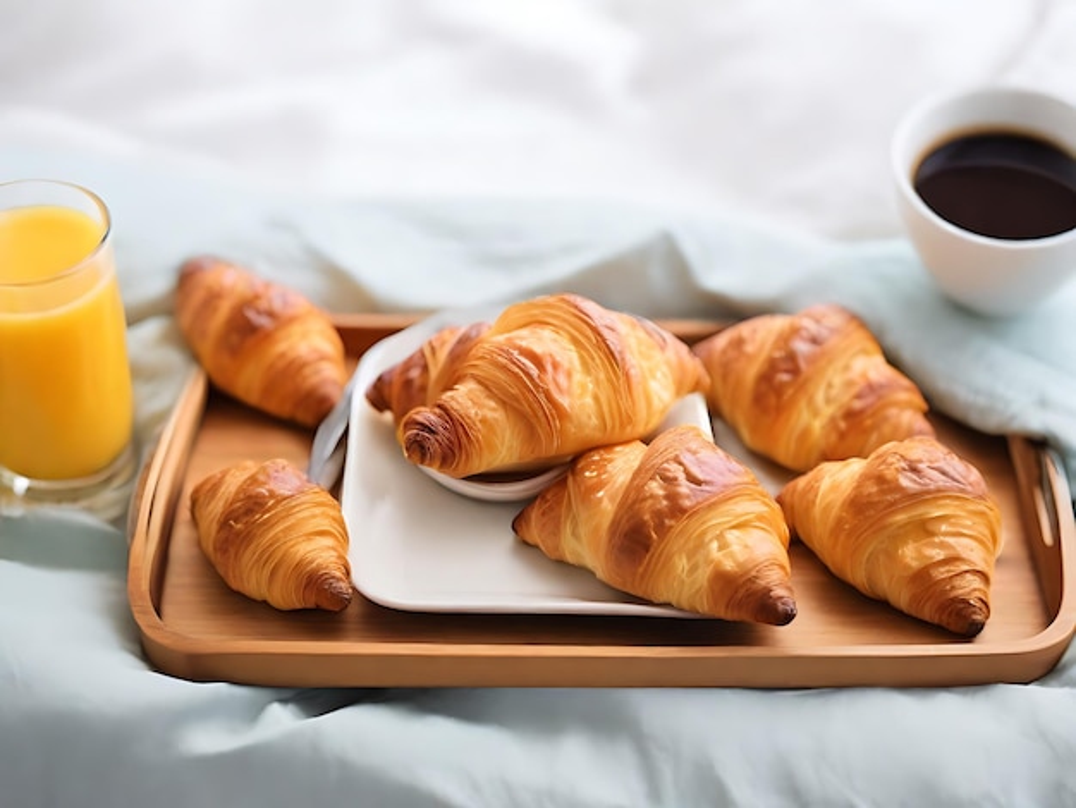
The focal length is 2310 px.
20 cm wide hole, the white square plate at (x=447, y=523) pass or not Yep.
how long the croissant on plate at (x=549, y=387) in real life 13.0 cm.
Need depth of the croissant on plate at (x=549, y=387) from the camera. 98.2 cm.
